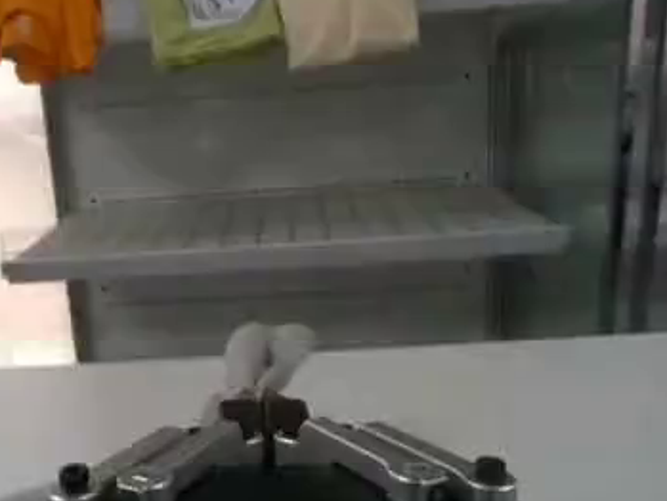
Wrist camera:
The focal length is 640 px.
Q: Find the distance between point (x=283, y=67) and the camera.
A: 128 cm
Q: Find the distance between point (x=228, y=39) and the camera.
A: 90 cm
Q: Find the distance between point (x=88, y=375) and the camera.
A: 45 cm
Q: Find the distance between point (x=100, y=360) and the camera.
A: 138 cm
